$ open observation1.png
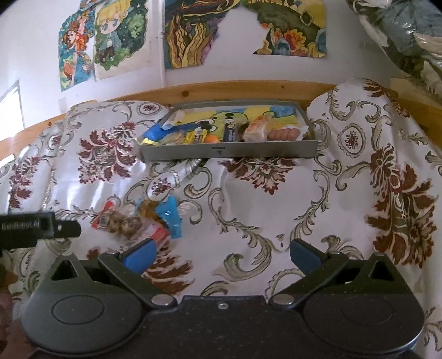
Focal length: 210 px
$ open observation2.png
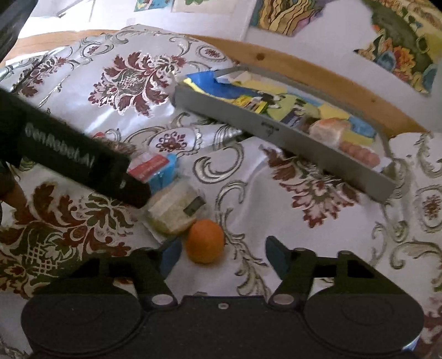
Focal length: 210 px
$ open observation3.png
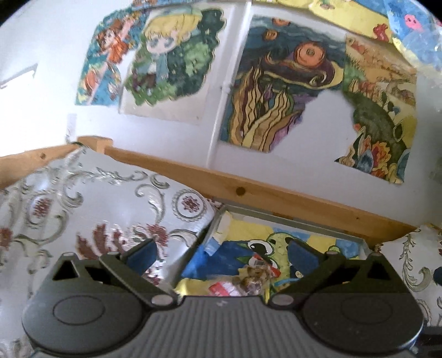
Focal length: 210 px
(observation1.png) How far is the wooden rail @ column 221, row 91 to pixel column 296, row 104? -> 213mm
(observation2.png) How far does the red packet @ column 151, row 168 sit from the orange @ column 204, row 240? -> 89mm
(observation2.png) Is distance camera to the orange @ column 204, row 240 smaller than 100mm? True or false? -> False
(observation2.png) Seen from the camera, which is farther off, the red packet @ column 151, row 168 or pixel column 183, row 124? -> Pixel column 183, row 124
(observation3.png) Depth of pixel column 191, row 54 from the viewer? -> 440mm
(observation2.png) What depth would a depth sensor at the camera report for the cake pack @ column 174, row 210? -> 181mm
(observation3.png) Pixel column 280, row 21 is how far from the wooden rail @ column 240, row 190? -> 453mm
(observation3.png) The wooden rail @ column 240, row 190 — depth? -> 437mm
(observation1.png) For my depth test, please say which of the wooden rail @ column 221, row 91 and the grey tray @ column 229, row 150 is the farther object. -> The wooden rail
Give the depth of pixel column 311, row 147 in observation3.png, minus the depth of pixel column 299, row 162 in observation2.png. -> 207mm
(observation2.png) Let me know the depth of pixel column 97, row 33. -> 390mm
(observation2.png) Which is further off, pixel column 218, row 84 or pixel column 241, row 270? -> Pixel column 218, row 84
